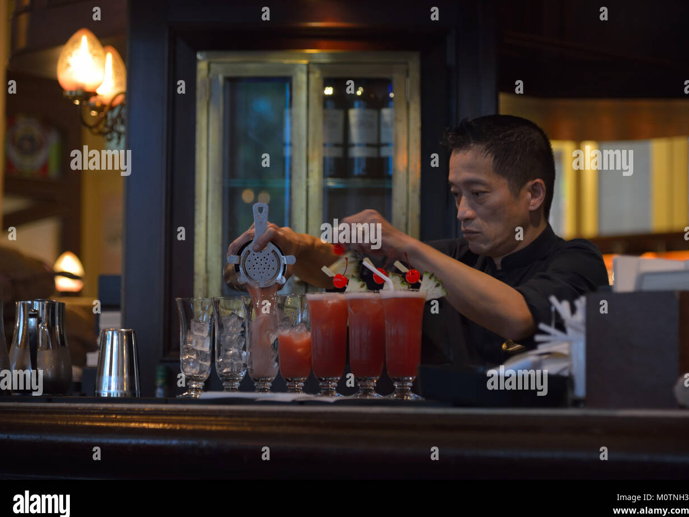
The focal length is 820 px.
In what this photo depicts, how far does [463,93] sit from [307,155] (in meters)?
0.62

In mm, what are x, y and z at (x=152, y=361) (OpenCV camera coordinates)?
(-679, 364, 2913)

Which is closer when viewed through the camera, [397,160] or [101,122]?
[397,160]

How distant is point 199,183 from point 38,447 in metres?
2.17

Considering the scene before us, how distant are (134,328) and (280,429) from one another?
220 centimetres

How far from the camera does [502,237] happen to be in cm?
197

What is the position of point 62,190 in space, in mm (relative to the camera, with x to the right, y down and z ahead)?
(-2960, -716, 8642)

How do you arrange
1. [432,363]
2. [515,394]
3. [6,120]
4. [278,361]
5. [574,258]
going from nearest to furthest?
1. [515,394]
2. [278,361]
3. [574,258]
4. [432,363]
5. [6,120]

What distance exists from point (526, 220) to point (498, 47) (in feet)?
3.90

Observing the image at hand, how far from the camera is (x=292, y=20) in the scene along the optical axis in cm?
299

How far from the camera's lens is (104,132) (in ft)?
13.3

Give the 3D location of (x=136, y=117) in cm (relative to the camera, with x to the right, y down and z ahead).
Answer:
(-76, -51, 299)

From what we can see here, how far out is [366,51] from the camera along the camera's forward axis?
3019 millimetres

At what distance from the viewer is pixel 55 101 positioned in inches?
333

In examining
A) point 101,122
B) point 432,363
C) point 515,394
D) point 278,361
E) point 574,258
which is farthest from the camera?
point 101,122

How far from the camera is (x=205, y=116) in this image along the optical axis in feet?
9.94

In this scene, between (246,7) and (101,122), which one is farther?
(101,122)

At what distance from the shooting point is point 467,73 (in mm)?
2967

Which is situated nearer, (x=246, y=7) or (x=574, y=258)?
(x=574, y=258)

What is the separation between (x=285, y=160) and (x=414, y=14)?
2.34 feet

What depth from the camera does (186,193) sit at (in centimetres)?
300

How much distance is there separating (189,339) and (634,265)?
0.81m

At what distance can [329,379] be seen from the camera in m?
1.37
